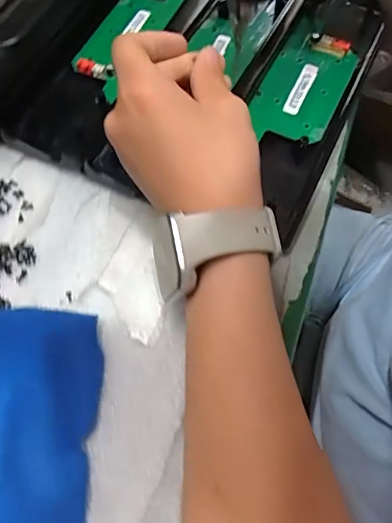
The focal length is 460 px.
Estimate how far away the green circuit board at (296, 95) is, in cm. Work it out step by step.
Edge pixels: (311, 34), (259, 139)
Physical size ≈ 8.3 cm
Size in pixels = √((311 − 259)² + (139 − 34)²) = 117 px
Depth = focal length × physical size ÷ size in pixels = 460 × 8.3 ÷ 117 = 32.6 cm
